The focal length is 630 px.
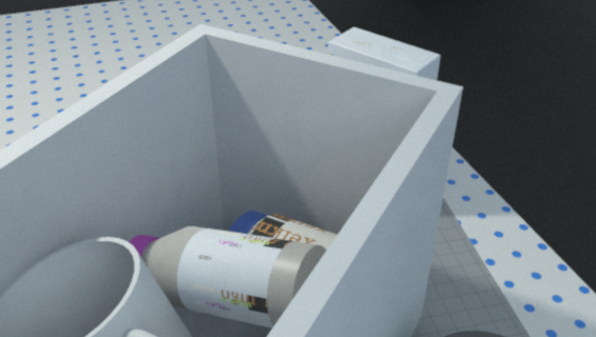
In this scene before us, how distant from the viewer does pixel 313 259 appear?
0.345 m

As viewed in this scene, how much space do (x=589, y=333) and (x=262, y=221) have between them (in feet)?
0.952

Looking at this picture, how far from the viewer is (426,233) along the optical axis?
42.9 centimetres

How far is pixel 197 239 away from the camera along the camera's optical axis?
365 millimetres

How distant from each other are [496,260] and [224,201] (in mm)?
257

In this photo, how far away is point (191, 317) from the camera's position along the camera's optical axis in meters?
0.522

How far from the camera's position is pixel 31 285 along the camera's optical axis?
0.358m

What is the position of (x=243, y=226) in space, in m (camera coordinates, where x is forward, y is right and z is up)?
(0.452, -0.039, -0.042)

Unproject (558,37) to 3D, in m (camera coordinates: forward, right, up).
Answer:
(2.644, 1.112, 0.560)

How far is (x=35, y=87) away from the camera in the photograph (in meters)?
0.834

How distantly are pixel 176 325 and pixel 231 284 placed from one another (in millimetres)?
39

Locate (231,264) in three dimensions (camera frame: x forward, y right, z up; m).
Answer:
(0.345, -0.036, -0.053)

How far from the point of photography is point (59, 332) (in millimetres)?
375

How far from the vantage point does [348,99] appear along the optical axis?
426 mm

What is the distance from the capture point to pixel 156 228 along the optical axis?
1.543 ft

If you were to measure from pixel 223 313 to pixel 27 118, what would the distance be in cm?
52.9
